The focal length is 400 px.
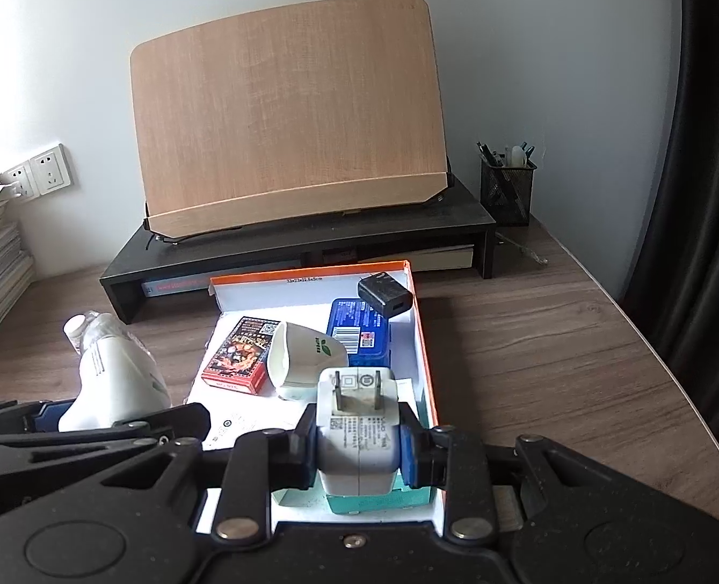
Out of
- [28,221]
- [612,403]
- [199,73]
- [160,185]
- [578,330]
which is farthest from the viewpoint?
[28,221]

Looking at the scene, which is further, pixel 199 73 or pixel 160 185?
pixel 160 185

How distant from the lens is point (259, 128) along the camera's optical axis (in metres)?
0.445

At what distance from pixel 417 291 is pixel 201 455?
1.319ft

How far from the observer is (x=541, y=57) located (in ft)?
1.689

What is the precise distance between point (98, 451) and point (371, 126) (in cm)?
44.2

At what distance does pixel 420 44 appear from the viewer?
1.372 feet

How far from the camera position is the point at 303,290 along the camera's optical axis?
448 mm

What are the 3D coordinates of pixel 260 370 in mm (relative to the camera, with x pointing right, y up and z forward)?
(-92, -72, 359)

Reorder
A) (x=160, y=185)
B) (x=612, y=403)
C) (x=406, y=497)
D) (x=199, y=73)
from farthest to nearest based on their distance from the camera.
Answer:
(x=160, y=185)
(x=199, y=73)
(x=612, y=403)
(x=406, y=497)

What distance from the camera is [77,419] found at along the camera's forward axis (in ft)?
0.460

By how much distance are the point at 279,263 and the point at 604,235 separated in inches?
25.74

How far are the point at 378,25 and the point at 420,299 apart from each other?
1.114 feet

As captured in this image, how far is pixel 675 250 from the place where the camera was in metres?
0.605

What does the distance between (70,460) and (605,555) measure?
12.8 cm

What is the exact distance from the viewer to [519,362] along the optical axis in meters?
0.359

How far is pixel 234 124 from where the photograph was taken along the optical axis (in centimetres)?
44.2

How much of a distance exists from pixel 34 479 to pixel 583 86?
776 millimetres

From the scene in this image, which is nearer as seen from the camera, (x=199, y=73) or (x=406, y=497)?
(x=406, y=497)

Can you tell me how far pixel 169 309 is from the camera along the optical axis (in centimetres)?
48.8

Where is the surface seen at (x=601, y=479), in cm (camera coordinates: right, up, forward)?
(5.1, -3.8, 6.5)

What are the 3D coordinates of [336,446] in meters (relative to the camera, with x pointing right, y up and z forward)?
(-0.007, -0.045, 0.110)

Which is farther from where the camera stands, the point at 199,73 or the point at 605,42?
the point at 605,42
